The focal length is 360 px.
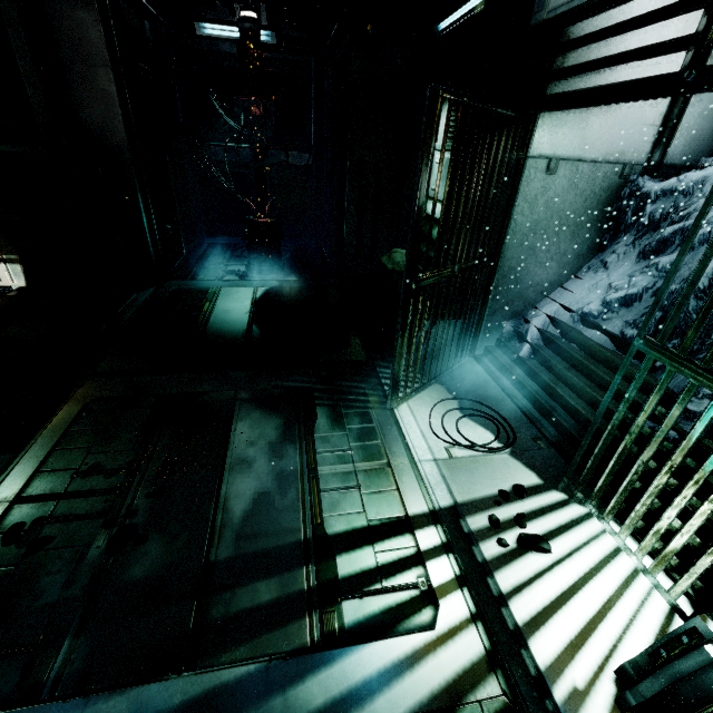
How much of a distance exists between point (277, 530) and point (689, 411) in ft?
11.7

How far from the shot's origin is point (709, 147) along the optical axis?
4.29m

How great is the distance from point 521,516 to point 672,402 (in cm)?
179

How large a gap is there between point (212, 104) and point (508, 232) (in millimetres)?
8444

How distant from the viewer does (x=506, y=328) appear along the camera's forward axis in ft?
16.5

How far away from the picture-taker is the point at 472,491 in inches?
125

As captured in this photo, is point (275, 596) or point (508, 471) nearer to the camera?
point (275, 596)

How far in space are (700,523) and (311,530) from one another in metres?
2.55

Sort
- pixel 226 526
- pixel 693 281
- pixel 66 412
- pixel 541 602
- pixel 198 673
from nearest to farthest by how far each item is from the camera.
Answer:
pixel 198 673, pixel 693 281, pixel 541 602, pixel 226 526, pixel 66 412

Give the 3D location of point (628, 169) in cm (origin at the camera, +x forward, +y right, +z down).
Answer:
(426, 326, -223)

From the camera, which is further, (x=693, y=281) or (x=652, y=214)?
(x=652, y=214)

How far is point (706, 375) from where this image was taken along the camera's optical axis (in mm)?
2137

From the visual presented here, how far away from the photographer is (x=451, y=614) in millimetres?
2312

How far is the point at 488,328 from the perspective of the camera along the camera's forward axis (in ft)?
16.6

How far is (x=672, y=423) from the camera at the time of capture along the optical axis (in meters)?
2.34

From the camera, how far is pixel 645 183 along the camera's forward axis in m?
4.18

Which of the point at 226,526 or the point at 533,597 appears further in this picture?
the point at 226,526

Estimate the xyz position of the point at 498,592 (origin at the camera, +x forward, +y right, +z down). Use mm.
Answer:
(2447, 975, 1617)

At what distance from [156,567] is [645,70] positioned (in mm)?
6407

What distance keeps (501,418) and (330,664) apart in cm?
291

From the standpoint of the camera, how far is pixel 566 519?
2977mm

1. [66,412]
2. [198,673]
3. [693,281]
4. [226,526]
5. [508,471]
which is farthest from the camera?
[66,412]

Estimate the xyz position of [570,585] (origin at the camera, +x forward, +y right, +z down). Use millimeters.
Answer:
(2516, 1513, 1616)
